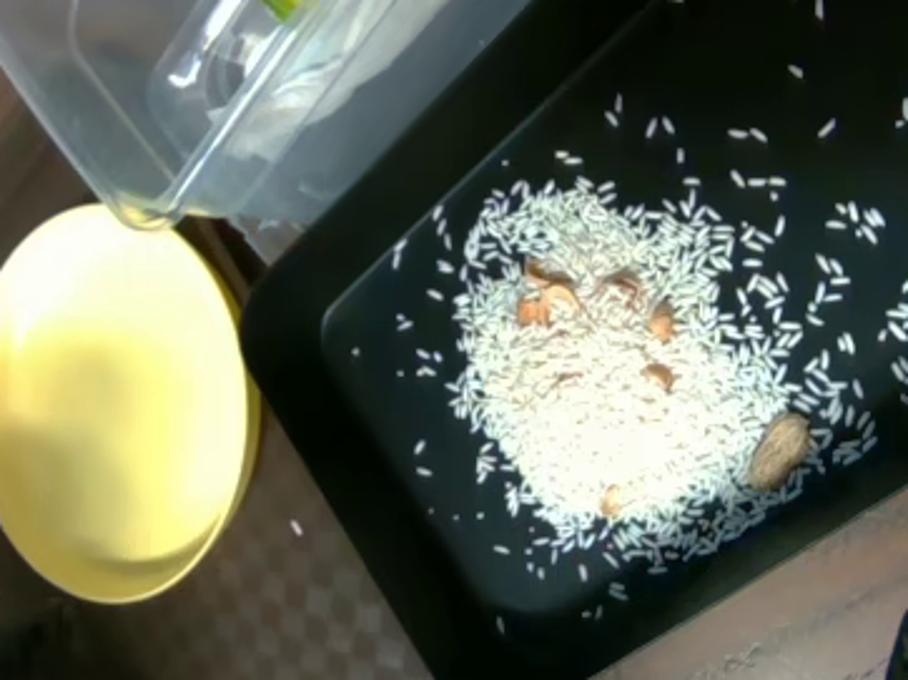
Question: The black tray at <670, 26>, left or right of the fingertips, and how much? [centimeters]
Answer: About 6.6 cm to the right, I think.

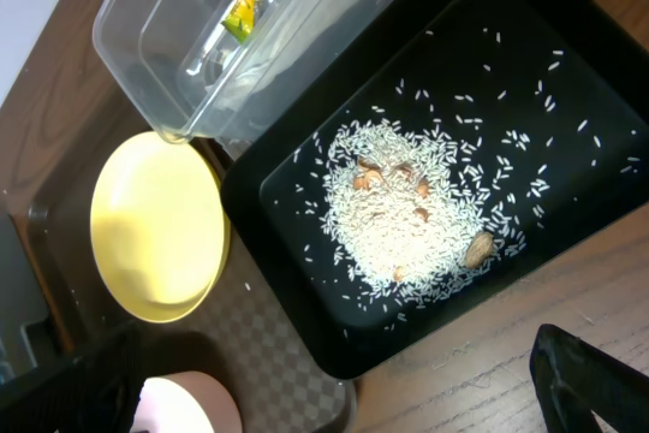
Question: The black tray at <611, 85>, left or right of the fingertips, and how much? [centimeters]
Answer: About 16.8 cm to the right, I think.

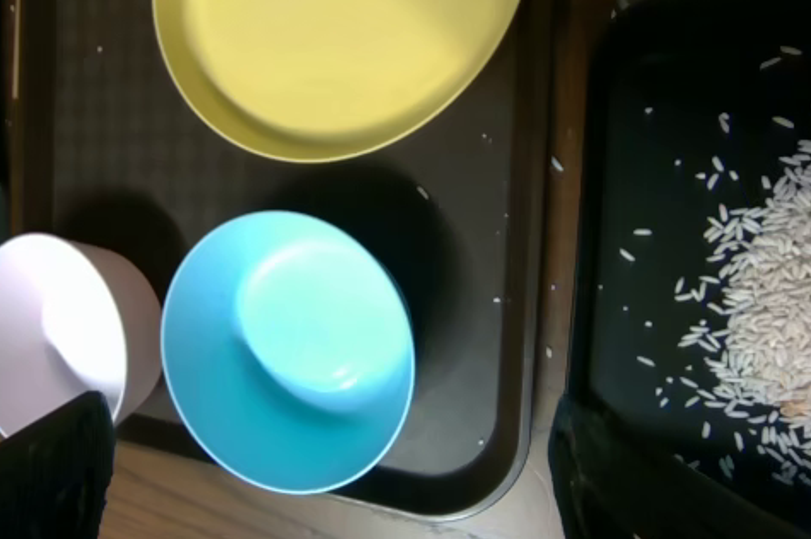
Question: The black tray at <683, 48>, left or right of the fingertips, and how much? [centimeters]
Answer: About 14.0 cm to the right, I think.

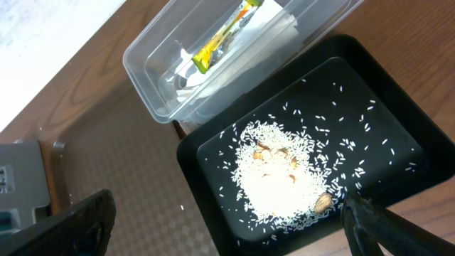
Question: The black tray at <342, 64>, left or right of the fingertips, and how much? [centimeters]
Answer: About 15.0 cm to the right, I think.

